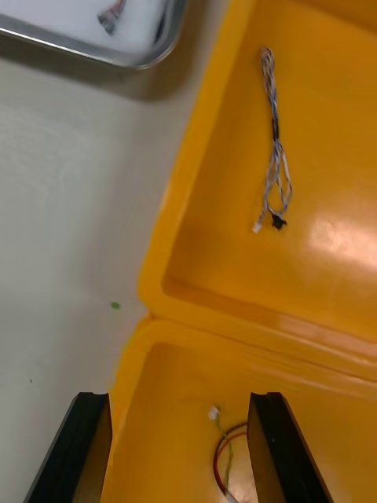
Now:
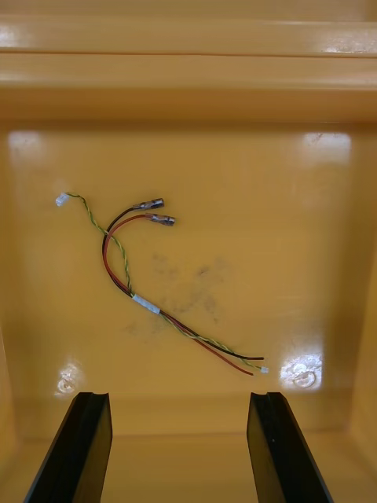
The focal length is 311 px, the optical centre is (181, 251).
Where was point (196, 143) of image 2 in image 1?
[313, 388]
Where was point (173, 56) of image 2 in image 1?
[352, 377]
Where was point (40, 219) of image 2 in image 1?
[177, 410]
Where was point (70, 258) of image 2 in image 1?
[187, 448]
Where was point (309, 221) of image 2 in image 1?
out of view
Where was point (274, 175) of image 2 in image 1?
[360, 426]
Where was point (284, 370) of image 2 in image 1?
out of view
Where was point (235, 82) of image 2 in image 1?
out of view
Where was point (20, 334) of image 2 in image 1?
[115, 501]
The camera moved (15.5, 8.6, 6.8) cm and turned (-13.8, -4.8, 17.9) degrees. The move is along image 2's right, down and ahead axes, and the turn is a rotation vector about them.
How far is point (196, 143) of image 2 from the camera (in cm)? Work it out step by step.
Same point in image 1: (313, 388)
Lens distortion: small
With the camera's turn undone = (313, 388) rotated by (13.8, 4.8, -17.9) degrees = (360, 262)
Parallax in x = 360 - 196 = 164 px
Pixels from centre = 360 - 181 = 179 px
Depth = (focal length * move right - pixels from centre * move ahead) / parallax = (311 * 15.5 - 179 * 6.8) / 164 = (4820.5 - 1217.2) / 164 = 3603.3 / 164 = 22.0 cm
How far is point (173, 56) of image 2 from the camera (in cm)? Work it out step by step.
Same point in image 1: (352, 377)
Lens distortion: small
With the camera's turn undone = (352, 377) rotated by (13.8, 4.8, -17.9) degrees = (398, 240)
Parallax in x = 398 - 173 = 225 px
Pixels from centre = 398 - 181 = 217 px
Depth = (focal length * move right - pixels from centre * move ahead) / parallax = (311 * 15.5 - 217 * 6.8) / 225 = (4820.5 - 1475.6) / 225 = 3344.9 / 225 = 14.9 cm
